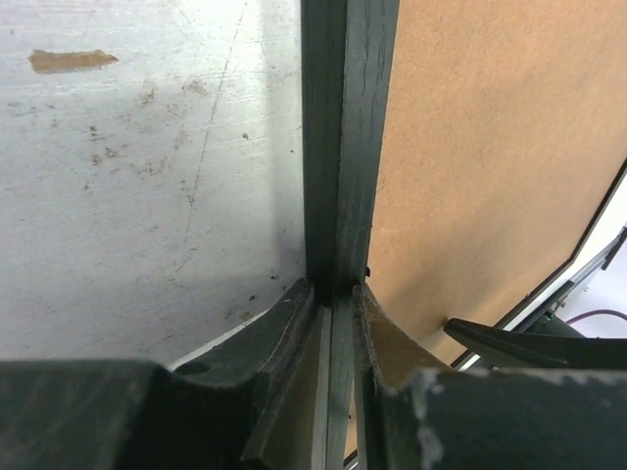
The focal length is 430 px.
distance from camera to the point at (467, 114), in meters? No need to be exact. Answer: 0.15 meters.
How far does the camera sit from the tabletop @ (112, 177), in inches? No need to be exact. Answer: 3 inches.
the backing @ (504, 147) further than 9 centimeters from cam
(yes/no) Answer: Yes.
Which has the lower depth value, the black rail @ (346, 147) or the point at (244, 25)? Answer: The point at (244, 25).
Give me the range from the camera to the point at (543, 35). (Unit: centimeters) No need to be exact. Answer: 15 centimeters.
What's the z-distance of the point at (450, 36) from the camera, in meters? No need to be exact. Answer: 0.12 meters.
